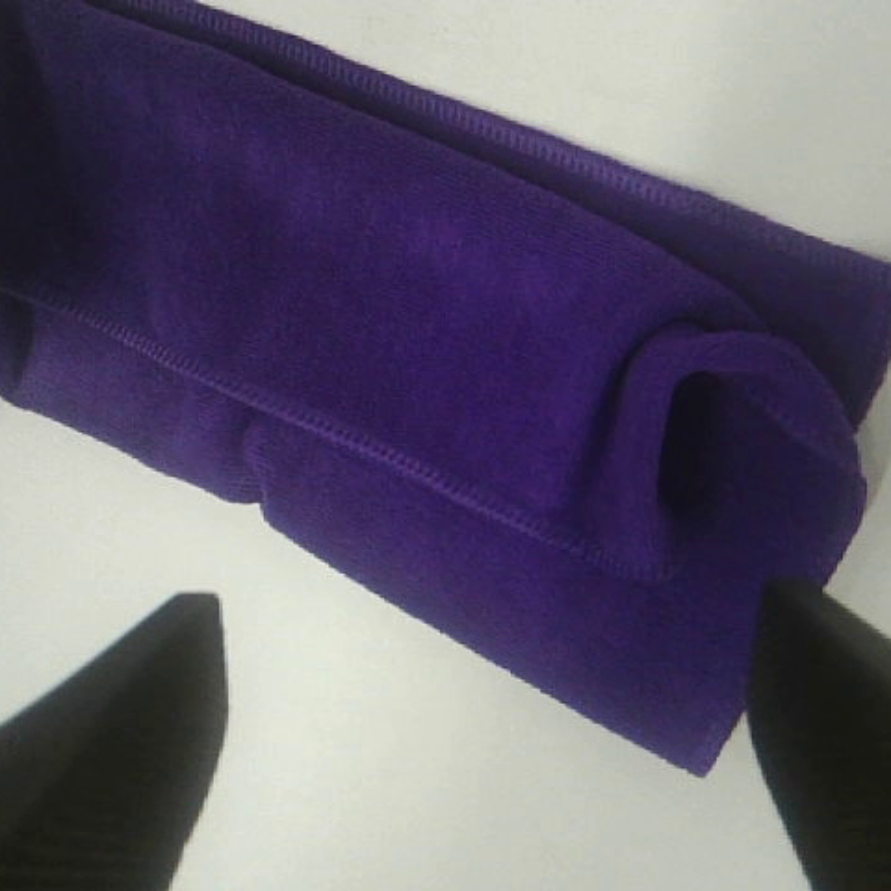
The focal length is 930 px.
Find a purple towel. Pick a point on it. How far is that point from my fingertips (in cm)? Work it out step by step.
Where the fingertips would meet: at (482, 654), depth ~ 12.0 cm
Purple towel: at (548, 390), depth ~ 24.3 cm
Forward = object depth - fingertip depth = 24.3 - 12.0 = 12.3 cm
Right of the fingertips ~ 1.7 cm
Down from the fingertips ~ -3.7 cm
Straight-line distance = sqrt(forward**2 + right**2 + down**2) = sqrt(12.3**2 + 1.7**2 + (-3.7)**2) = 13.0 cm
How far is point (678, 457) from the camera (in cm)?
23.7
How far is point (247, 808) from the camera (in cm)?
27.9
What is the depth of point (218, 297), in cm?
26.3
